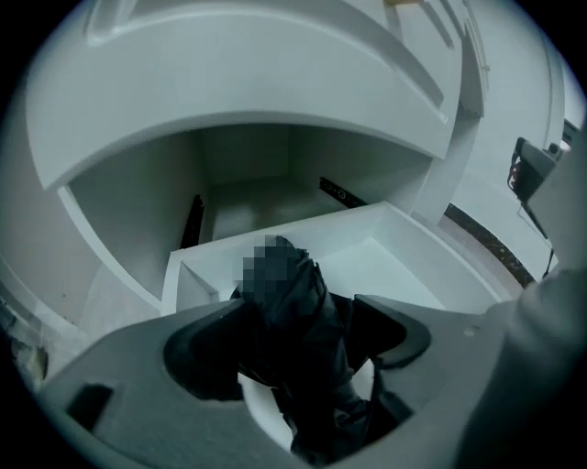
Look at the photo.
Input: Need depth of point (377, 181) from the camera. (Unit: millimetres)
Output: Close to 279 mm.
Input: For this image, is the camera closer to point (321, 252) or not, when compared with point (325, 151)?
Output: Yep.
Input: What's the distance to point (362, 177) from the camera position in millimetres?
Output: It's about 309 mm away.
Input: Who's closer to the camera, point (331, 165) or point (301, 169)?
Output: That would be point (331, 165).
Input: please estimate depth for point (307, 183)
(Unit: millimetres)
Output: 515 mm from the camera.
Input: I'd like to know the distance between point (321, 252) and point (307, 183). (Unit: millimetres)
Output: Just about 352 mm.
